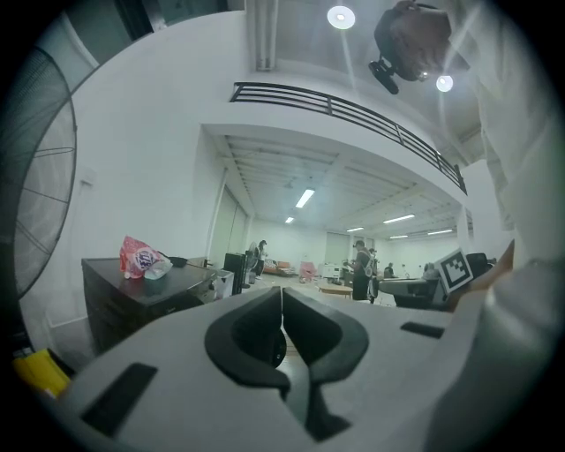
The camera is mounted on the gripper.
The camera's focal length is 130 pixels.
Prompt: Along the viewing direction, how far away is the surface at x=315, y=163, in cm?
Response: 233.3 cm.

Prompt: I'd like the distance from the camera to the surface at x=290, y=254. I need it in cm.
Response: 580.0 cm.

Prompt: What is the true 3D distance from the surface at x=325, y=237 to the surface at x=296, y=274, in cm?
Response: 218.6 cm.

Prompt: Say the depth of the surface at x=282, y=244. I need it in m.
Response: 5.837 m.

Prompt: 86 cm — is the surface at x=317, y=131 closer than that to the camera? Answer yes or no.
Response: No.

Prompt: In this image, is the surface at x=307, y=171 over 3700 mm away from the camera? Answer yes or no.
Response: No.

